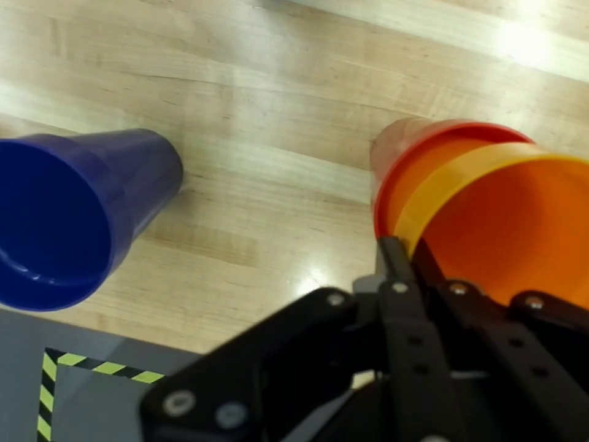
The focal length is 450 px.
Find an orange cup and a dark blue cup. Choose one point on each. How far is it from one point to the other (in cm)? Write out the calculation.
Orange cup: pixel (544, 227), depth ~ 20.6 cm
Dark blue cup: pixel (24, 221), depth ~ 26.3 cm
Gap in the image plane ~ 27.6 cm
Depth gap = 26.3 - 20.6 = 5.7 cm
Straight-line distance = sqrt(gap in the image plane**2 + depth gap**2) = sqrt(27.6**2 + 5.7**2) = 28.2 cm
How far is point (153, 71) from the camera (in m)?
0.34
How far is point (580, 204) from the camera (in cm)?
18.9
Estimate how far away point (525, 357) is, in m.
0.09
